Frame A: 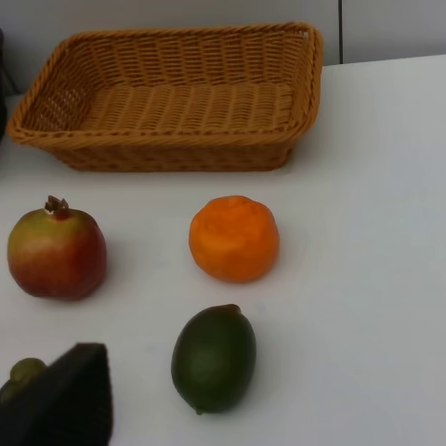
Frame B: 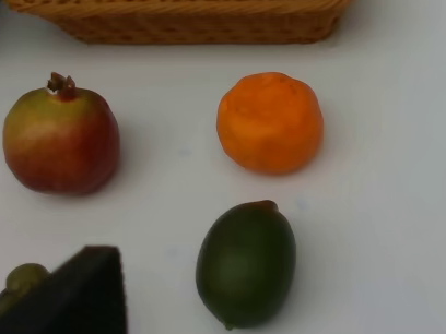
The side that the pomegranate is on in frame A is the left.
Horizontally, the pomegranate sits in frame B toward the left.
